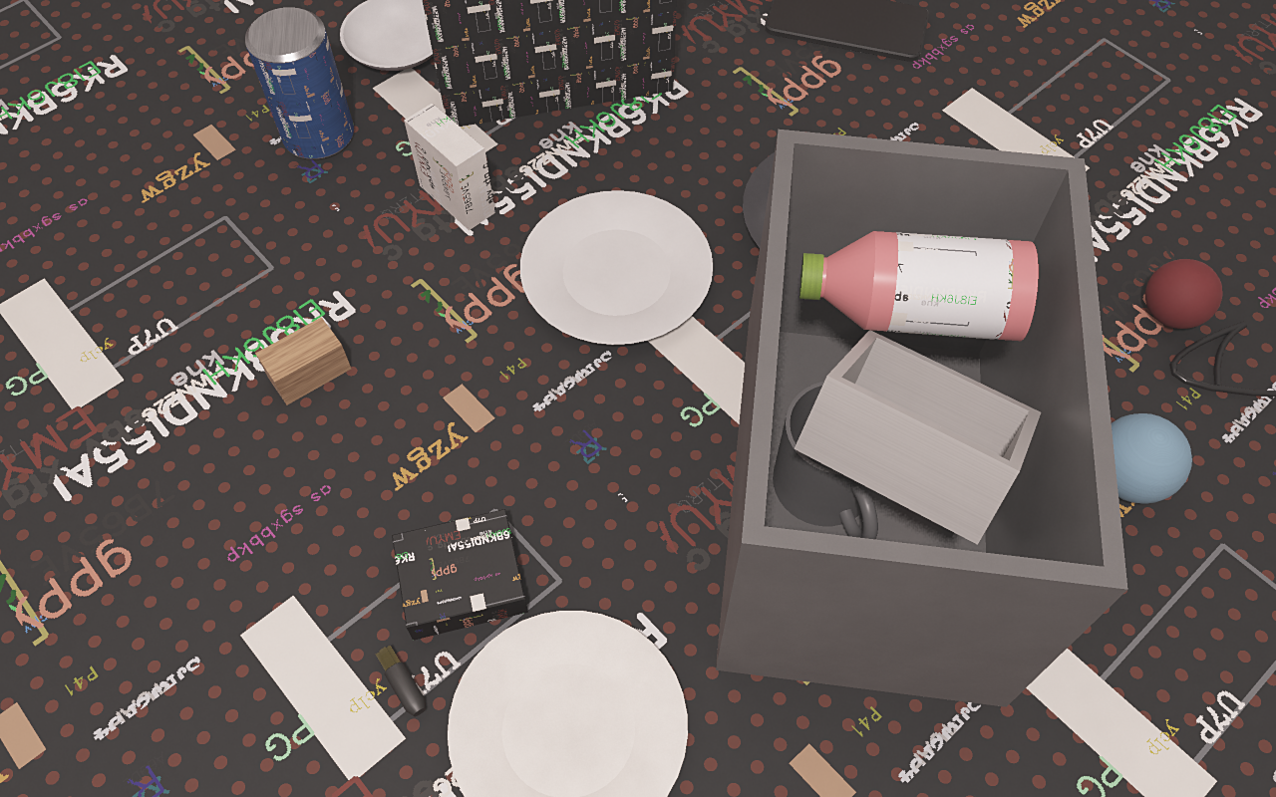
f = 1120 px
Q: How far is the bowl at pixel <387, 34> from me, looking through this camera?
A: The bowl at pixel <387, 34> sits 1101 mm from the camera.
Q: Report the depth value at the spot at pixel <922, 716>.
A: The z-distance from the camera to the spot at pixel <922, 716> is 763 mm.
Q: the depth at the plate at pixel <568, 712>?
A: The depth at the plate at pixel <568, 712> is 760 mm.
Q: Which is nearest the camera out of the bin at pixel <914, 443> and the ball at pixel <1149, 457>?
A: Looking at the bin at pixel <914, 443> and the ball at pixel <1149, 457>, the camera sits closer to the bin.
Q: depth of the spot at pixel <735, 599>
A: The camera is separated from the spot at pixel <735, 599> by 660 mm.
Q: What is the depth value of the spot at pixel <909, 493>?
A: The estimated depth of the spot at pixel <909, 493> from the camera is 655 mm.
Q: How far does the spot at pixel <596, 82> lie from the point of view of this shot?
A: The spot at pixel <596, 82> has a depth from the camera of 1035 mm.
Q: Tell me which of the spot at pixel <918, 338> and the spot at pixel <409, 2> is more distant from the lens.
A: Of the spot at pixel <918, 338> and the spot at pixel <409, 2>, the more remote from the camera is the spot at pixel <409, 2>.
